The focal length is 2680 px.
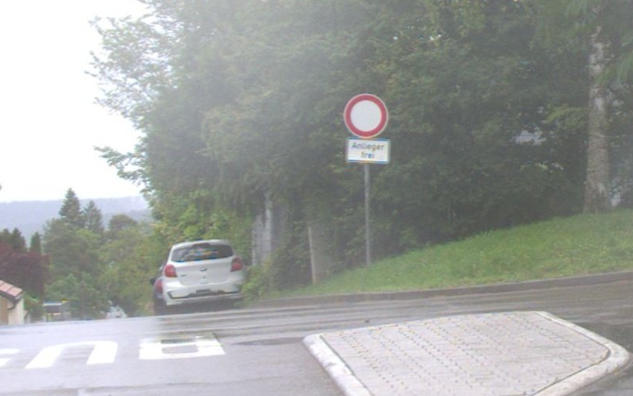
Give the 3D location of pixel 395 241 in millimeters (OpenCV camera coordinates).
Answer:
(1160, 645, 39656)

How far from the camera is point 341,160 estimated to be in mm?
40397

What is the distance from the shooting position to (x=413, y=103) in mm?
36218

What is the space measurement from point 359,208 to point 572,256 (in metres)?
11.0

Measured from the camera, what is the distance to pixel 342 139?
131 ft

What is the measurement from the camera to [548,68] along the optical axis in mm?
41487

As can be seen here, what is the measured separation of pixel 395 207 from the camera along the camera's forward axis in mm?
39454

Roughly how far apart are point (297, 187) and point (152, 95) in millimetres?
18829

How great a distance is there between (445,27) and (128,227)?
6348 millimetres

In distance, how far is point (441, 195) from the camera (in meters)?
39.4

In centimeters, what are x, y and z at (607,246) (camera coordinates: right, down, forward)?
(332, 55, 3051)

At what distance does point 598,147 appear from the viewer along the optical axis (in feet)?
133

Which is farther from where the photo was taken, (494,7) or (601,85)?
(601,85)

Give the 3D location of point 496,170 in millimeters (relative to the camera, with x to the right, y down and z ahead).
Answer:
(2727, -410, 40629)

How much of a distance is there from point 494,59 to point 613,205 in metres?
3.69

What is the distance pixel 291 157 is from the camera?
1631 inches

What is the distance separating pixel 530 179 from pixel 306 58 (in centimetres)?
380

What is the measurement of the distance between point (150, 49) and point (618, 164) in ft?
92.8

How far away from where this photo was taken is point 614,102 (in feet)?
122
